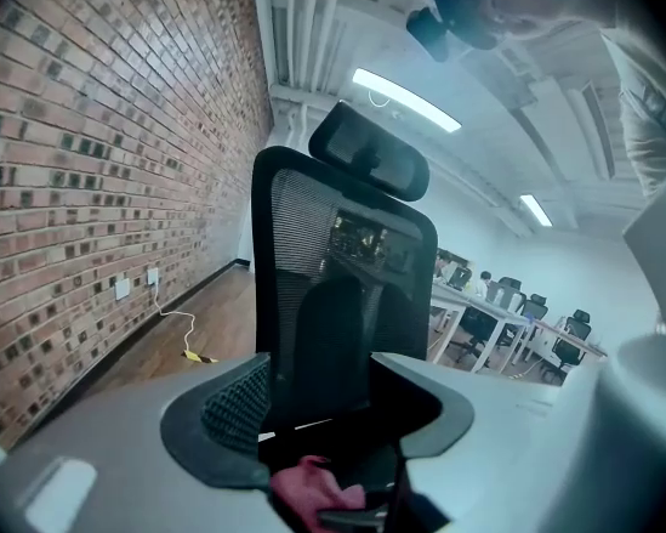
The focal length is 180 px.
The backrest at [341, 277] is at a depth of 33.4 centimetres.
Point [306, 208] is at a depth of 31.4 centimetres.
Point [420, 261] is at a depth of 46.2 centimetres.
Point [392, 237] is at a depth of 43.0 centimetres.
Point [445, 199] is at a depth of 307.7 centimetres.
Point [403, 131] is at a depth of 223.1 centimetres.
